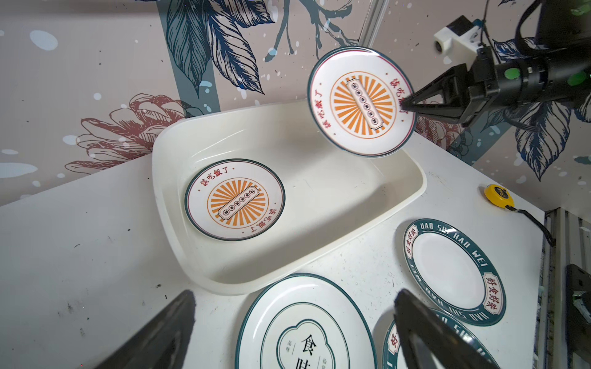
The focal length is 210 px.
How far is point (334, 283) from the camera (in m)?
0.319
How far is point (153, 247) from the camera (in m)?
0.324
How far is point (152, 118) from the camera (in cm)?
42.5
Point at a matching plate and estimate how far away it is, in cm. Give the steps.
Location: (304, 326)
Edge pixels: (243, 321), (365, 321)
Size in the image = 365 - 243 = 122 px
True size: about 16.9 cm
Depth = focal length * true size / size in the image = 210 * 16.9 / 122 = 29.1 cm
